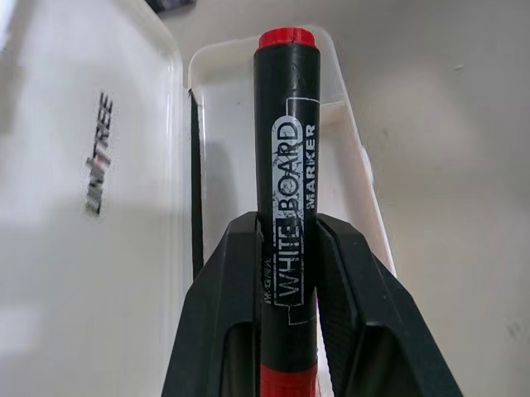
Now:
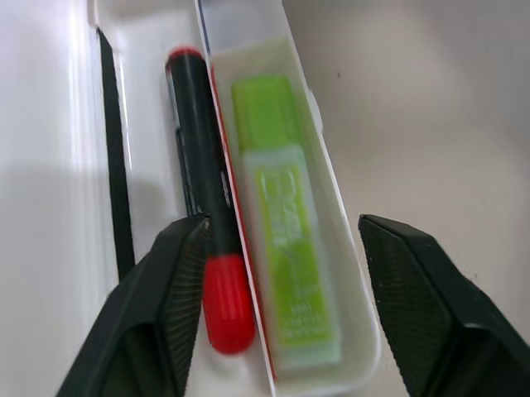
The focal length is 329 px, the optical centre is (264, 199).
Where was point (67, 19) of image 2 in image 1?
[169, 83]
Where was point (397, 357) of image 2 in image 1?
on the gripper
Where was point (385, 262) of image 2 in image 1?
on the gripper
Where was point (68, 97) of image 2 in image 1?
[165, 143]
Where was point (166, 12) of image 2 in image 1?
[243, 76]
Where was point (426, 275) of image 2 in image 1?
on the gripper
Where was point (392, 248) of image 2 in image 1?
on the gripper
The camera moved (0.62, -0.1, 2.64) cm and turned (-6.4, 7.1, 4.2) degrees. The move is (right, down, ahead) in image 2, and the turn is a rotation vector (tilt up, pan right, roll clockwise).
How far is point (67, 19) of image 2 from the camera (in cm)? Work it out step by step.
Match in image 1: (169, 83)
Lens distortion: small
With the camera's turn undone = (169, 83) rotated by (6.4, -7.1, -4.2) degrees = (106, 43)
Parallax in x = 106 - 67 = 39 px
Pixels from centre = 106 - 264 = -158 px
Depth = (focal length · move right - pixels from centre · move ahead) / parallax = (329 · 0.62 - (-158) · 2.64) / 39 = (203.98 - (-417.12)) / 39 = 621.1 / 39 = 15.9 cm
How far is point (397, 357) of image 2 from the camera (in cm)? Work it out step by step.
Match in image 1: it moves with the camera, so can't triangulate
Depth by eye ≈ 7.8 cm
